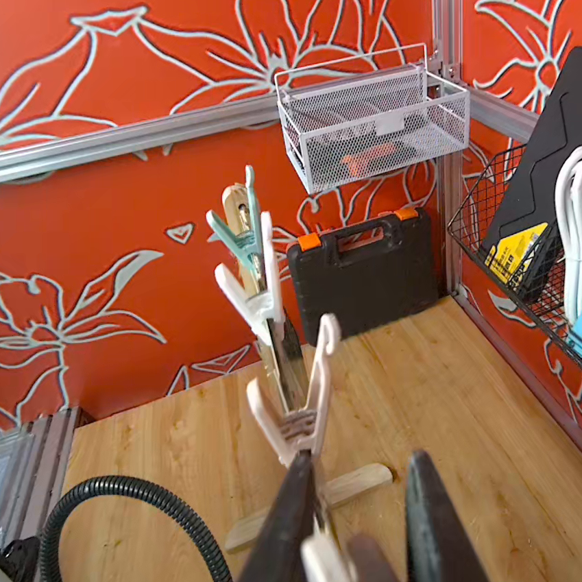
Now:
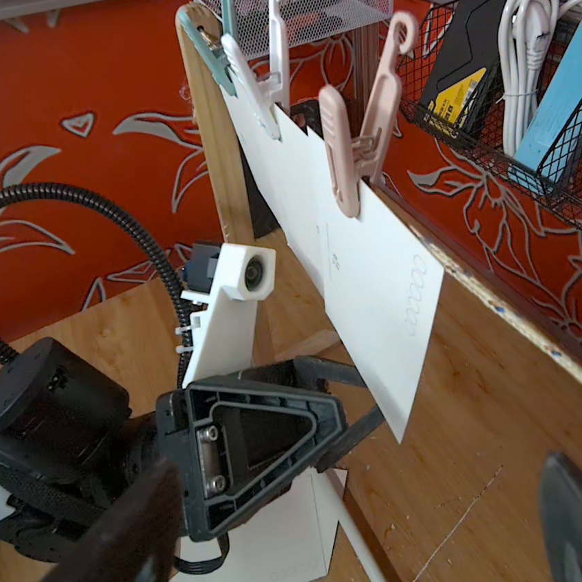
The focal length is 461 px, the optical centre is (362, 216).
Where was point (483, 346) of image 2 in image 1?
[551, 518]
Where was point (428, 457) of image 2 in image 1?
out of view
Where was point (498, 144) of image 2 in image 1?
[561, 304]
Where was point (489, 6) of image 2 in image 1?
[553, 159]
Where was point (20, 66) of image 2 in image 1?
[139, 186]
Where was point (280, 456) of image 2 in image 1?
out of view
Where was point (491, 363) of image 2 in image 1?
[559, 543]
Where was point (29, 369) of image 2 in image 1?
moved
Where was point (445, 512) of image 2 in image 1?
out of view
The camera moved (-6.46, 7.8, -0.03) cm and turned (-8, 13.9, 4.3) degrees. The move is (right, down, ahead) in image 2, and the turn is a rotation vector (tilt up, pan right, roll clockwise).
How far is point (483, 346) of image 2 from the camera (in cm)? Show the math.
In image 1: (551, 518)
Lens distortion: small, but non-square pixels can throw off triangulation
Estimated depth: about 65.6 cm
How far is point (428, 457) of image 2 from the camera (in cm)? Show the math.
In image 1: out of view, so can't triangulate
Estimated depth: about 54.5 cm
